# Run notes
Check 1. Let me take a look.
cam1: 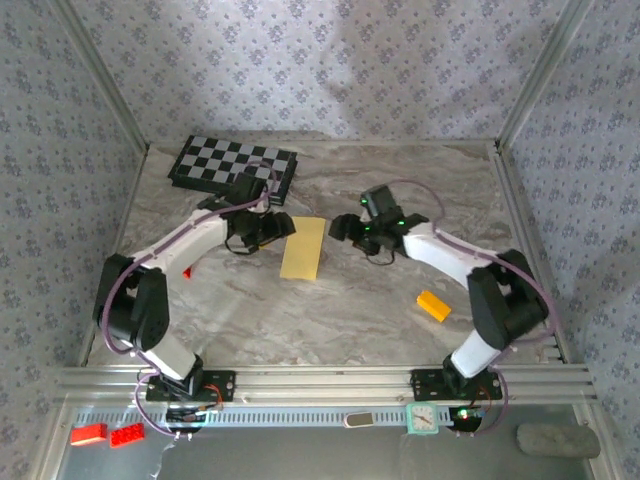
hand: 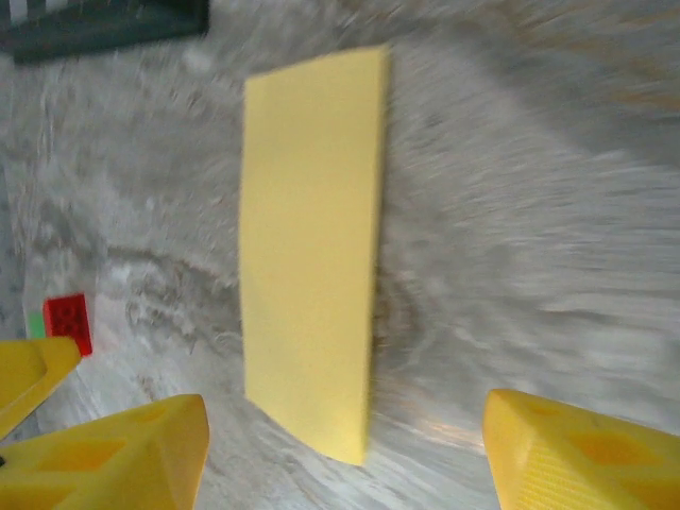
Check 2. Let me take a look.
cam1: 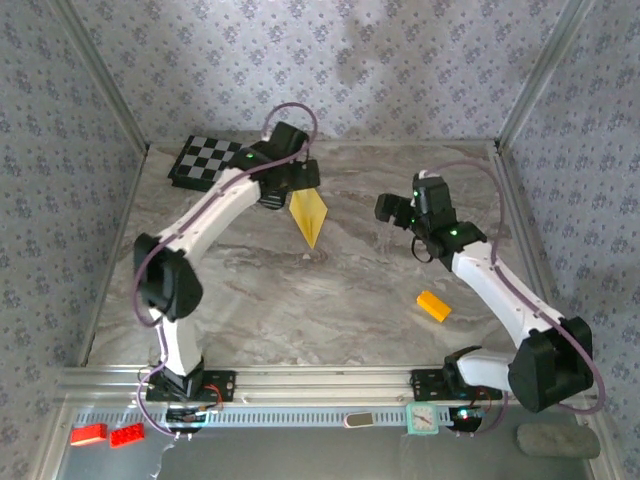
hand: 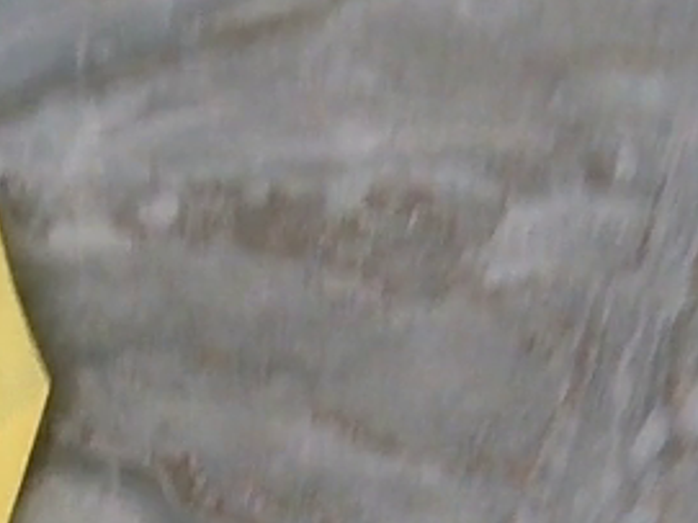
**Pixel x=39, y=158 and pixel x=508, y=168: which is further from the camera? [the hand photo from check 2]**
Farther: pixel x=39, y=158

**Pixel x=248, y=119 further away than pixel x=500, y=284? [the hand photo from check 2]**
yes

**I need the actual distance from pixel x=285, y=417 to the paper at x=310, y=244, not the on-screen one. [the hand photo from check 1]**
0.106 m

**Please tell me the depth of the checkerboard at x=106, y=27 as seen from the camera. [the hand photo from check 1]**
I'd say 0.257 m.

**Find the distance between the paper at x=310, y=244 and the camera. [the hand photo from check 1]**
Around 0.219 m.

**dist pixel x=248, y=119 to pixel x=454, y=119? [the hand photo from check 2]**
Around 0.080 m.

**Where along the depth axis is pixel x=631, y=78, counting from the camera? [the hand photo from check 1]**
About 0.129 m.

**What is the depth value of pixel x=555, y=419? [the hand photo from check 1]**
Looks like 0.074 m.

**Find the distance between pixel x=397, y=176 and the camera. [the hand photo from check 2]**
Looks like 0.347 m.

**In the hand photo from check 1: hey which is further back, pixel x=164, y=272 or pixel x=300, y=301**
Pixel x=164, y=272 is more distant.

